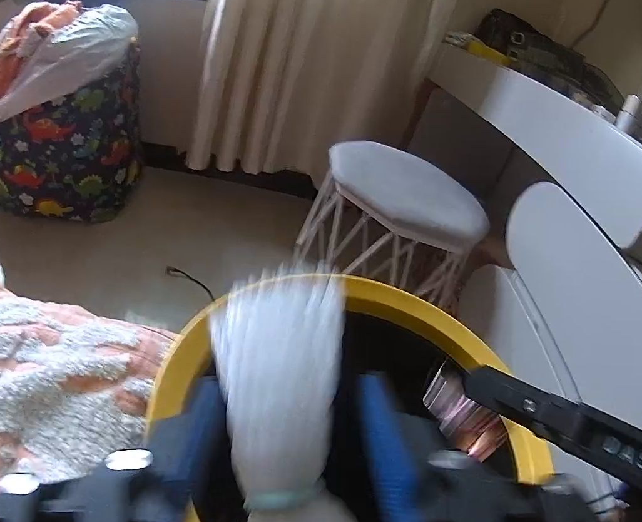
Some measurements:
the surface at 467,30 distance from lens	104.9 cm.
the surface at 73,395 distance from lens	17.9 cm.
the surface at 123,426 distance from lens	18.3 cm.
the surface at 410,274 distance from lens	109.9 cm.
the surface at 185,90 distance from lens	111.2 cm.
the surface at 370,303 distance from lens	30.4 cm.
